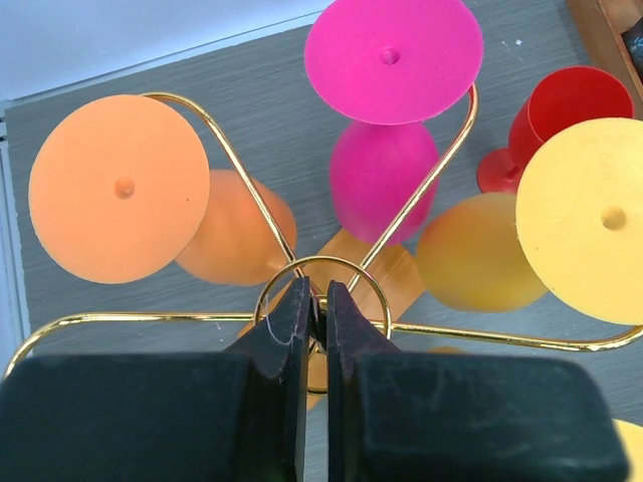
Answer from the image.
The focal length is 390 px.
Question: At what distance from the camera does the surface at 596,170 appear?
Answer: 144 mm

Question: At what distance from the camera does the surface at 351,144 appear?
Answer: 247 mm

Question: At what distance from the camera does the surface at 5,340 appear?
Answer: 511 mm

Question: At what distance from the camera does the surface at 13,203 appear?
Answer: 538 mm

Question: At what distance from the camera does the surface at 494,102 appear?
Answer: 501 mm

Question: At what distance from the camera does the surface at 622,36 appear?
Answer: 455 mm

